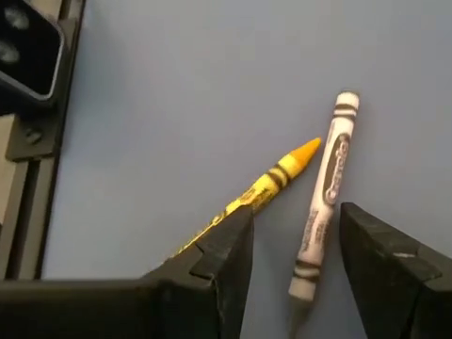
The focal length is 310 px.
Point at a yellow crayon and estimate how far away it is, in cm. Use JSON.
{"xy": [271, 183], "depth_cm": 11.2}
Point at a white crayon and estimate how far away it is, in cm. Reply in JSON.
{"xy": [306, 272], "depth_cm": 10.0}
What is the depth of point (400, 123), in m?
0.12
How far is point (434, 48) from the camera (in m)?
0.13
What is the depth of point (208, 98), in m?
0.14
